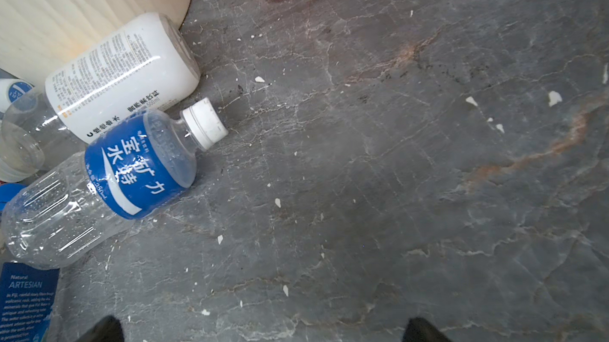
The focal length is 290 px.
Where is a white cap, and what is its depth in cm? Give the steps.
Pixel: (207, 128)
Opposite edges: (191, 132), (218, 116)
Apparent size = √((218 − 191)² + (132 − 116)²) = 31 px
Physical size ≈ 2.2 cm
Depth = focal length × physical size / apparent size = 290 × 2.2 / 31 = 20.6 cm
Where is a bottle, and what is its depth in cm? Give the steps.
Pixel: (135, 167)
Opposite edges: (10, 251), (216, 115)
Apparent size = √((216 − 10)² + (251 − 115)²) = 247 px
Physical size ≈ 16.2 cm
Depth = focal length × physical size / apparent size = 290 × 16.2 / 247 = 19.0 cm
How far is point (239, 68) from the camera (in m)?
0.26
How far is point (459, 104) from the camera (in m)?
0.20
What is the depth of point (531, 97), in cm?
19.4
